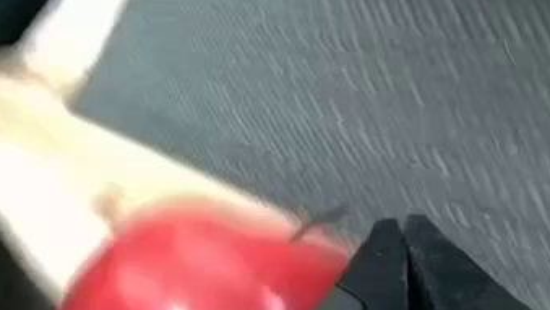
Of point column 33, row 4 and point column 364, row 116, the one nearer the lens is point column 33, row 4.
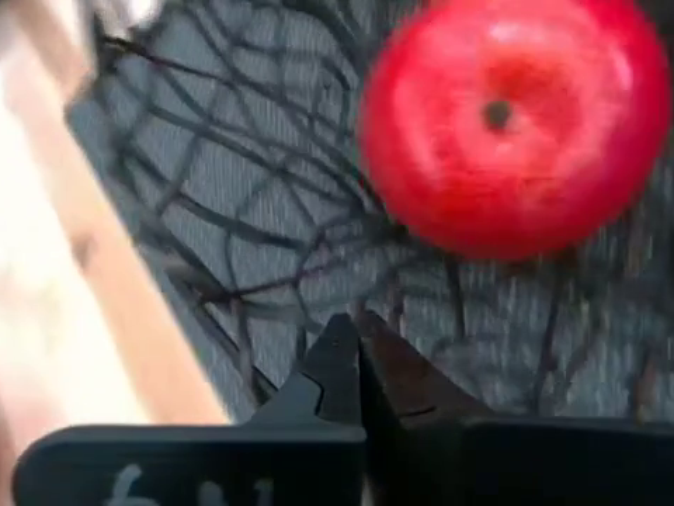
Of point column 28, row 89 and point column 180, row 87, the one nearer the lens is point column 180, row 87.
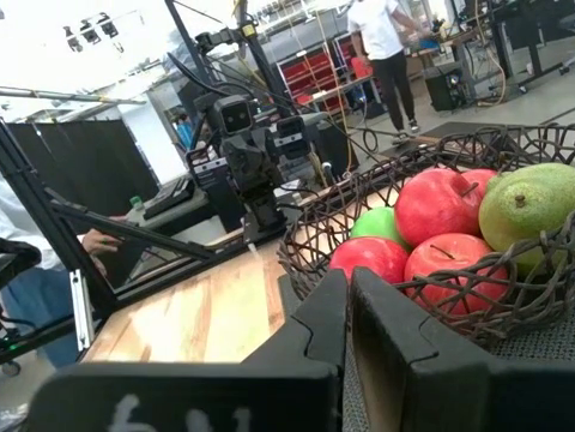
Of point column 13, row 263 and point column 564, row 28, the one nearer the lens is point column 13, row 263.
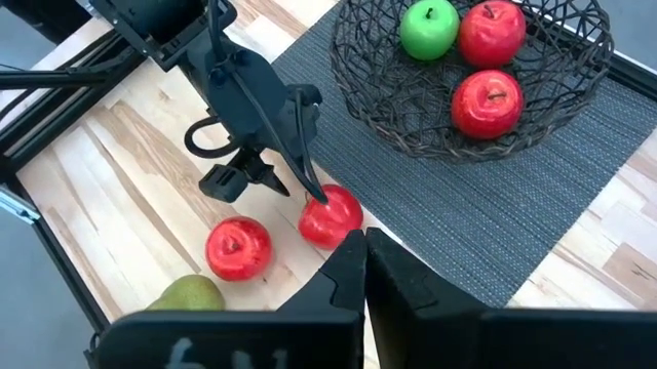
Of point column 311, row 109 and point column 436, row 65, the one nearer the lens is point column 311, row 109.
